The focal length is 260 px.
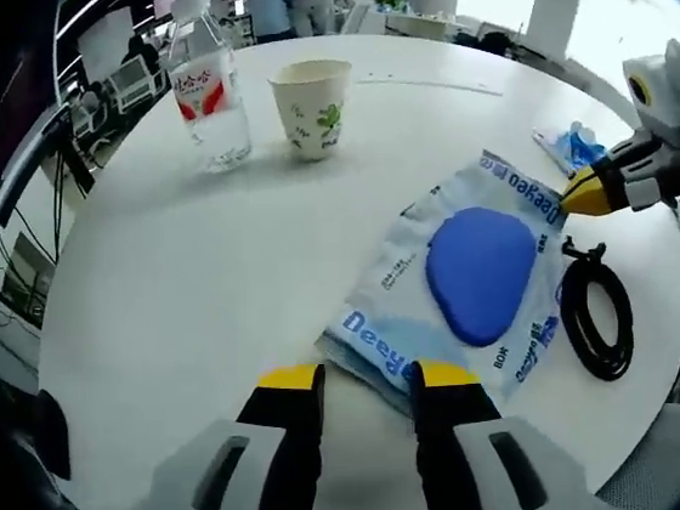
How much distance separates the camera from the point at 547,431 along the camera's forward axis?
0.303 ft

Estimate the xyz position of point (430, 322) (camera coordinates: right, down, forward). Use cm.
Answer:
(5.0, 3.8, 13.3)

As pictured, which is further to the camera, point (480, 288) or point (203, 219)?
point (203, 219)

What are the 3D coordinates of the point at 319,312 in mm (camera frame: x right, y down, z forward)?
(-12, 34, 147)

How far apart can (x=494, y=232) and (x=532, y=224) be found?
4.9 centimetres

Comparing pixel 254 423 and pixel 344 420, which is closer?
pixel 254 423

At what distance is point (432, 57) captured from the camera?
48.0cm

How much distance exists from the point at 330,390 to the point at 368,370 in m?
0.023

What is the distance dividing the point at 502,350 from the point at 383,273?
0.088 metres

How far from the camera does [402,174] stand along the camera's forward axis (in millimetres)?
211

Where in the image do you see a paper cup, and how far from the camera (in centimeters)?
(310,105), 17.0 centimeters

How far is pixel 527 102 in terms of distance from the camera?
36.0cm

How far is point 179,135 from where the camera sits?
28.5cm

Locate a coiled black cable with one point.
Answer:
(596,316)

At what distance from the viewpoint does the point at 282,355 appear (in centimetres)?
13.4

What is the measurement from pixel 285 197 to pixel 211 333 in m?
0.117

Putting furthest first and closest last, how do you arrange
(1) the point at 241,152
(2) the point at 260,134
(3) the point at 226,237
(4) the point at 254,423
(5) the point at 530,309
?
1. (2) the point at 260,134
2. (1) the point at 241,152
3. (3) the point at 226,237
4. (5) the point at 530,309
5. (4) the point at 254,423

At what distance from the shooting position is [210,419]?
112 millimetres

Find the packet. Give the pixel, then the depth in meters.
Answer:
(458,278), 0.142 meters

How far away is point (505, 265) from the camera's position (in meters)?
0.146

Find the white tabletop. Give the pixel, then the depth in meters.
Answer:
[191, 271], 0.165 meters
